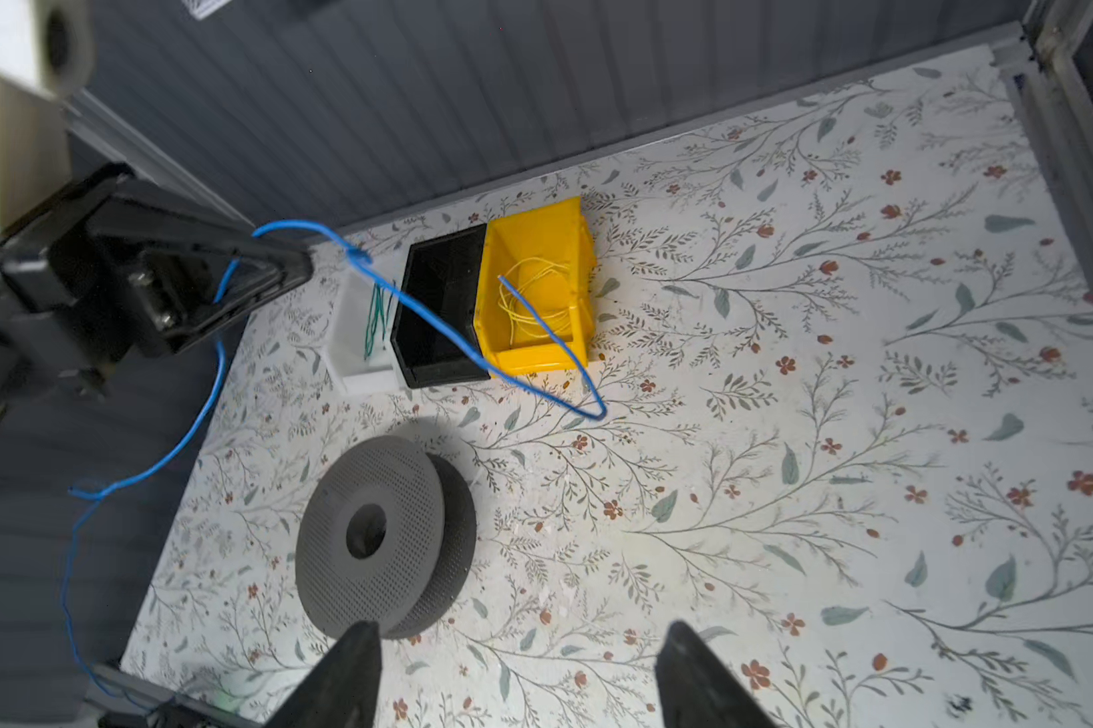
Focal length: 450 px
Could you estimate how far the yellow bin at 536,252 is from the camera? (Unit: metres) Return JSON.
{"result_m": 0.582}

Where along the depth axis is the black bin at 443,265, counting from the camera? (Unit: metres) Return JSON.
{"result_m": 0.630}

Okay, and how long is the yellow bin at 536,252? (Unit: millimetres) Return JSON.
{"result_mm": 186}

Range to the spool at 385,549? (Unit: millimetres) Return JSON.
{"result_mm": 463}

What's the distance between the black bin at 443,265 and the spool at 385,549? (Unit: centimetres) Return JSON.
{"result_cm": 36.0}

